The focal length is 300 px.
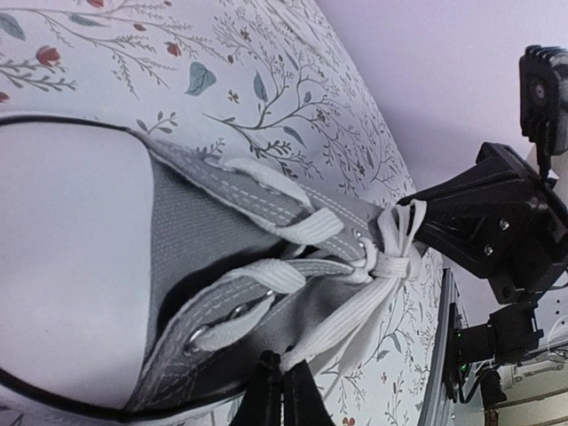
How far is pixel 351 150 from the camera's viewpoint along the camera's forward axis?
1.041ft

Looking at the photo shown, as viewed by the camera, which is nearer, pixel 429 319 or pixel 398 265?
pixel 398 265

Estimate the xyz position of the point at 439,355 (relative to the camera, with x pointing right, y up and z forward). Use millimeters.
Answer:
(216, -200, 341)

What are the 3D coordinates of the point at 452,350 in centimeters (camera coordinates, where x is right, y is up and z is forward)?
(25.7, -21.3, 37.3)

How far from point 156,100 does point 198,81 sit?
38mm

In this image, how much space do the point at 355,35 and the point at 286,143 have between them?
478 millimetres

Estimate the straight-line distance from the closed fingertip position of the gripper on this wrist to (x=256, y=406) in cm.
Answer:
3.3

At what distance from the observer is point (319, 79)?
0.327 m

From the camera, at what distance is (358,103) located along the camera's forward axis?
0.420m

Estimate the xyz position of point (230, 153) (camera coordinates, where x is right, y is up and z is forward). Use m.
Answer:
(-0.028, 0.030, 0.162)

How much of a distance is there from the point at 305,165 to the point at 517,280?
0.549 feet

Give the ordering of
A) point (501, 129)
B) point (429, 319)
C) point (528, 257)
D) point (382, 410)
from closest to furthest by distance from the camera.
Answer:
point (528, 257) → point (382, 410) → point (429, 319) → point (501, 129)

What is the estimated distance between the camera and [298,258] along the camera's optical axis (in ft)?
0.303

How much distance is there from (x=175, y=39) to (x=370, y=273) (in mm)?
168

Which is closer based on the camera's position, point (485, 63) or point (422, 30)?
point (485, 63)

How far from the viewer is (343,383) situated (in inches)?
6.62

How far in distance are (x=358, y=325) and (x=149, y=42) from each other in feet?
0.562

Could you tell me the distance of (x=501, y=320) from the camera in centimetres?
35.5

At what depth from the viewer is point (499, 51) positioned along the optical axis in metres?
0.414

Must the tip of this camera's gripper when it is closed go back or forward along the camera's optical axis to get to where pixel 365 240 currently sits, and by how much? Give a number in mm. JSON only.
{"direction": "forward", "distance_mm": 25}

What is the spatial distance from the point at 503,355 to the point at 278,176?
18.37 inches

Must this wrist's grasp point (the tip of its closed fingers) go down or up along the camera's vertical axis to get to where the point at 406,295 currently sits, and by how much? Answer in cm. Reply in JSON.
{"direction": "down", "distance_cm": 4.5}

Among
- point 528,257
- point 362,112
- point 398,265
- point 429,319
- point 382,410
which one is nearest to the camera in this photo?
point 398,265

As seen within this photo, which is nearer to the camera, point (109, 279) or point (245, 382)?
point (109, 279)

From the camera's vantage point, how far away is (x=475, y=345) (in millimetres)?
374

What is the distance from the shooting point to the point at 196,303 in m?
0.063

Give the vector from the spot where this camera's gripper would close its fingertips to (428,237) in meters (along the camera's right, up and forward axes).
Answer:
(0.082, 0.036, 0.063)
